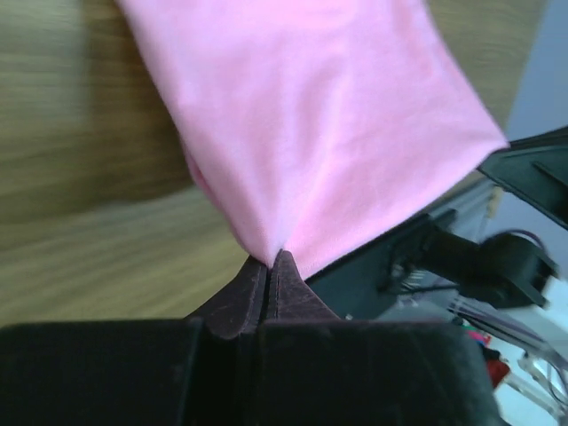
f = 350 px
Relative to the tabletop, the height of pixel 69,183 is 0 inches.
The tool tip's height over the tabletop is 3 inches.
